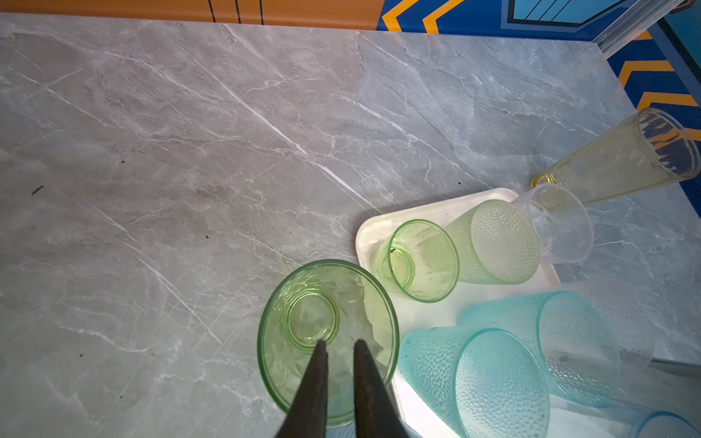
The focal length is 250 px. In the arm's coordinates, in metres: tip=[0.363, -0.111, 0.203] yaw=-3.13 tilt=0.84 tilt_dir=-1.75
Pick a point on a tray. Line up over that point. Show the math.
Tray: at (373, 227)
Where the gripper would land: (304, 327)
Gap right in the picture ≈ 0.081 m
Gap up in the picture ≈ 0.108 m
Picture right, in the arm's axes = (cos(yaw), sin(yaw)) = (cos(-3.13), sin(-3.13)) = (-1.000, -0.012)
Picture up, in the arm's axes = (-sin(yaw), cos(yaw)) = (0.012, -1.000)
Move = gap right × picture right + gap up × picture up = 0.081 × (-1.000, -0.012) + 0.108 × (0.012, -1.000) = (-0.080, -0.109) m
Target = tip + move = (0.363, -0.111) + (-0.080, -0.109) = (0.283, -0.220) m
Distance to move = √((-0.080)² + (-0.109)²) = 0.135 m
Lined up before moving (within 0.02 m)? 0.135 ≥ 0.02, so no
